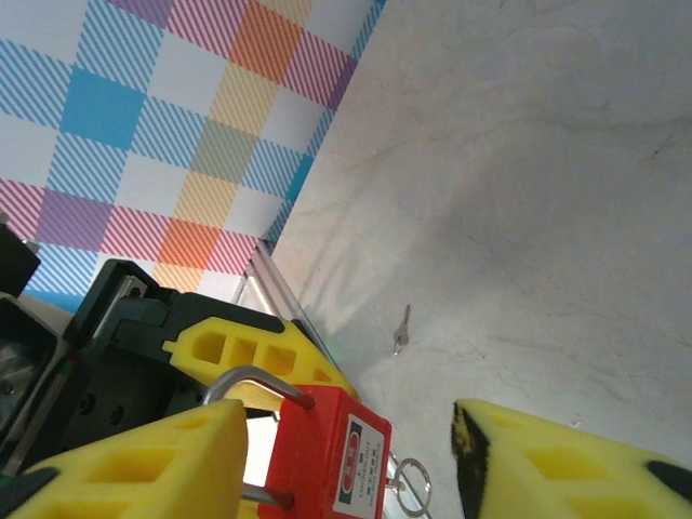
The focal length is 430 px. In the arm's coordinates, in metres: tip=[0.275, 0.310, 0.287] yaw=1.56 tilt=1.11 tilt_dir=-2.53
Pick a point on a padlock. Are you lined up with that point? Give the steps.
Padlock: pixel (324, 454)
Where the gripper would land if lowered vertically: (690, 415)
Gap right in the picture ≈ -0.028 m
Gap up in the picture ≈ -0.009 m
Picture right, in the arm's axes = (cos(yaw), sin(yaw)) = (cos(1.56), sin(1.56)) = (0.011, 1.000)
Picture up, in the arm's axes = (-sin(yaw), cos(yaw)) = (-1.000, 0.011)
Move = gap right · picture right + gap up · picture up = -0.028 · (0.011, 1.000) + (-0.009) · (-1.000, 0.011) = (0.009, -0.028) m
Target = tip + move = (0.275, 0.310) + (0.009, -0.028) = (0.284, 0.282) m
Distance to move = √(0.009² + (-0.028)²) = 0.029 m
Lined up (within 0.02 m)? 0.029 ≥ 0.02, so no
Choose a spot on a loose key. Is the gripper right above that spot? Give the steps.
Loose key: pixel (401, 328)
Where the gripper would land if lowered vertically: (690, 415)
Gap right in the picture ≈ -0.235 m
Gap up in the picture ≈ 0.092 m
Picture right, in the arm's axes = (cos(yaw), sin(yaw)) = (cos(1.56), sin(1.56)) = (0.011, 1.000)
Picture up, in the arm's axes = (-sin(yaw), cos(yaw)) = (-1.000, 0.011)
Move = gap right · picture right + gap up · picture up = -0.235 · (0.011, 1.000) + 0.092 · (-1.000, 0.011) = (-0.095, -0.234) m
Target = tip + move = (0.275, 0.310) + (-0.095, -0.234) = (0.180, 0.076) m
Distance to move = √((-0.095)² + (-0.234)²) = 0.253 m
Lined up (within 0.02 m)? 0.253 ≥ 0.02, so no
